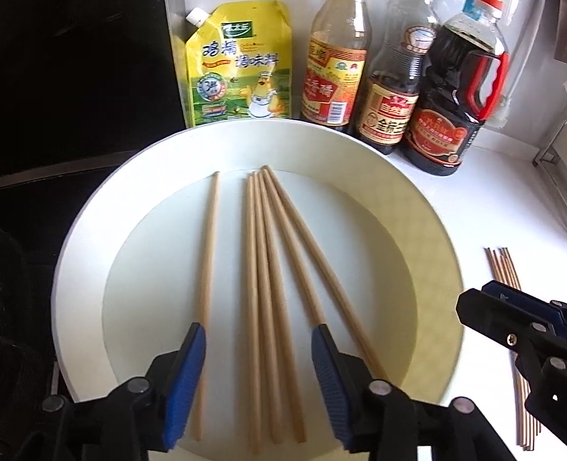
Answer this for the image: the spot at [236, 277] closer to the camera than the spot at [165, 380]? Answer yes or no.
No
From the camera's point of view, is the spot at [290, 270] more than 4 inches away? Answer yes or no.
Yes
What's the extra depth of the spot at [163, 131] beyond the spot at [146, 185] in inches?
2.8
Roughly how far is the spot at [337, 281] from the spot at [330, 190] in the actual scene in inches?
3.9
